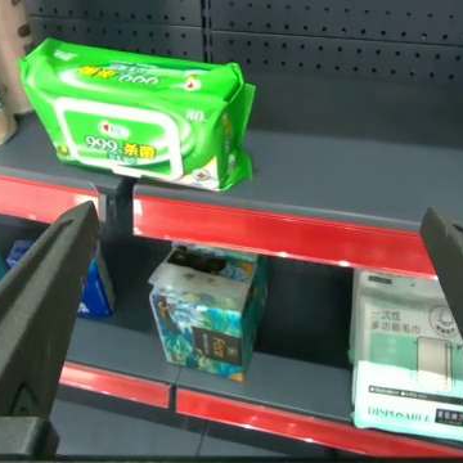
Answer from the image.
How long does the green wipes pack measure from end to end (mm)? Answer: Roughly 191 mm
